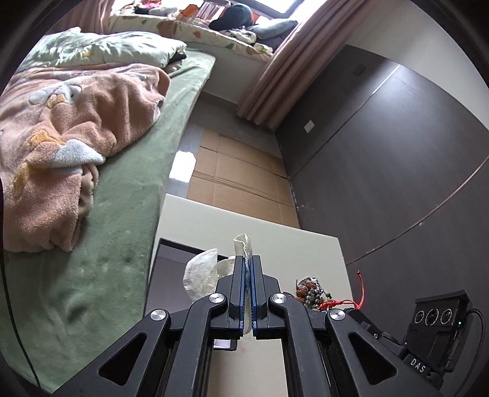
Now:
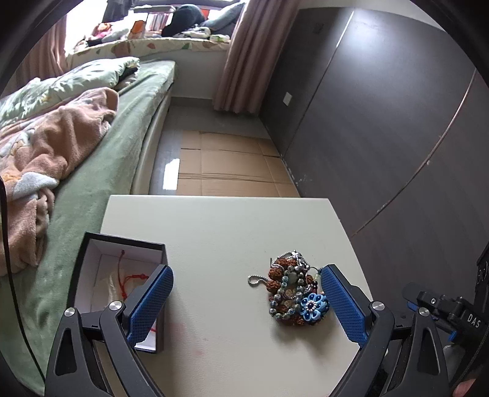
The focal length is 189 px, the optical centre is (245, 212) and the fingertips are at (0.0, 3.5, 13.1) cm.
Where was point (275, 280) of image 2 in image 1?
[301, 298]
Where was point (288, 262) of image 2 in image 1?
[310, 285]
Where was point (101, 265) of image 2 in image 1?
[155, 266]
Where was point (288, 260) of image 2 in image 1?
[310, 283]
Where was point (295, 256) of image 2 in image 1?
[314, 281]
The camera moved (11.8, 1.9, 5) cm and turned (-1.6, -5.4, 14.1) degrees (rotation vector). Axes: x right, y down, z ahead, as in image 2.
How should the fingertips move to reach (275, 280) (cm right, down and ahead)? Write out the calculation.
In image 1: (301, 298)
Lens distortion: too large to triangulate
Depth ~ 23.6 cm
Right of the camera ~ 3.9 cm
Down from the camera ~ 9.1 cm
From the fingertips = (right, down, depth) - fingertips = (3.9, 9.1, 23.6) - (0.0, 3.5, 13.1) = (3.9, 5.6, 10.5) cm
Is that point where the fingertips would close? no
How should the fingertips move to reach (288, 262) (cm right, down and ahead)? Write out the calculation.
In image 1: (310, 285)
Lens distortion: too large to triangulate
Depth ~ 26.0 cm
Right of the camera ~ 6.1 cm
Down from the camera ~ 7.2 cm
From the fingertips = (right, down, depth) - fingertips = (6.1, 7.2, 26.0) - (0.0, 3.5, 13.1) = (6.1, 3.7, 12.9) cm
Is that point where the fingertips would close? no
